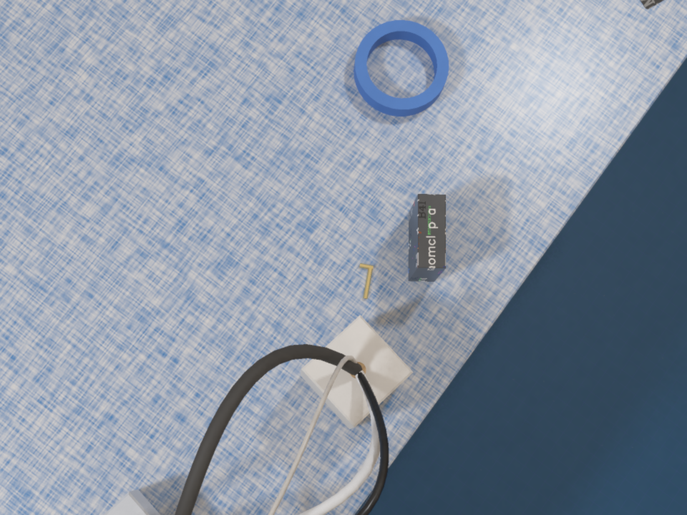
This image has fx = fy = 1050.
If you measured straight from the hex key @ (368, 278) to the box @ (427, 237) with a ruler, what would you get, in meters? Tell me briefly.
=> approx 0.101 m
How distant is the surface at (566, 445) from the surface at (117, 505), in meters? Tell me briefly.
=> That's roughly 0.924 m.
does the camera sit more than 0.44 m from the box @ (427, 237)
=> Yes
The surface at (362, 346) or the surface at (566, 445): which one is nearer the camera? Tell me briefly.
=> The surface at (362, 346) is nearer the lens.
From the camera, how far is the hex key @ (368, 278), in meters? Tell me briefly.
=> Estimated at 1.102 m.
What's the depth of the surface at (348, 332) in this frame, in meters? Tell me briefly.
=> Estimated at 1.002 m.
